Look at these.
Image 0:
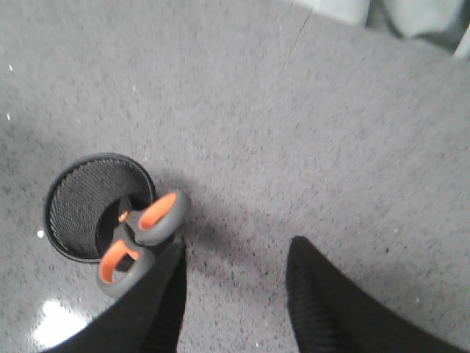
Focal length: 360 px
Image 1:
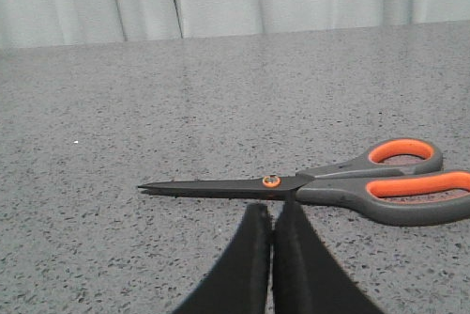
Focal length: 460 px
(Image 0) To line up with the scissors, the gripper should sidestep left.
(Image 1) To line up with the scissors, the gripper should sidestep right.
